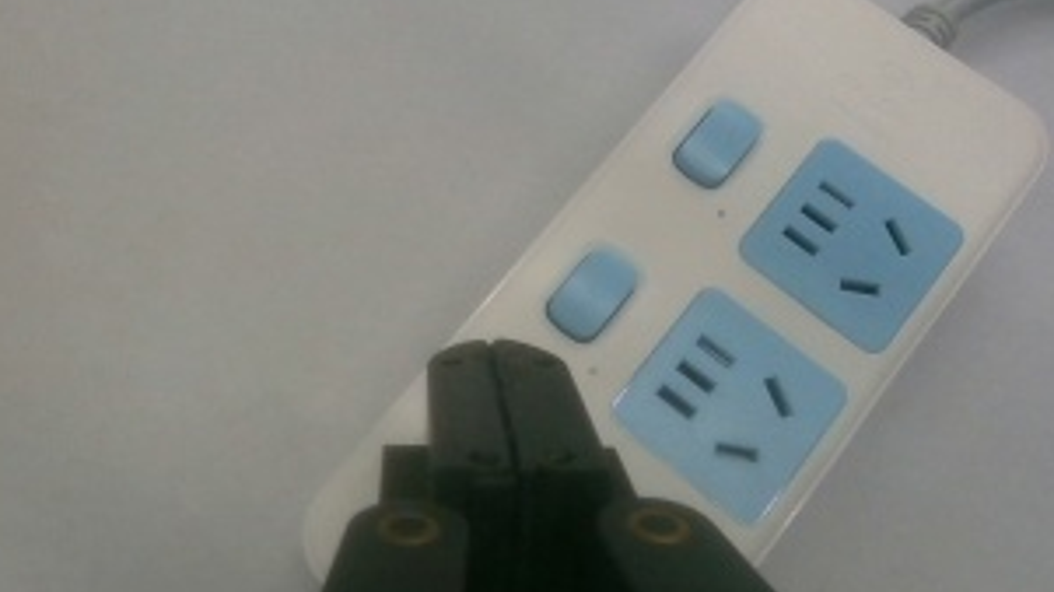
The small blue switch at [597, 288] width? 1.1cm
What distance is the small blue switch at [597, 288] from the camera at? 14.7cm
Tell me how long the small blue switch at [597, 288] is, end to end. 1.9cm
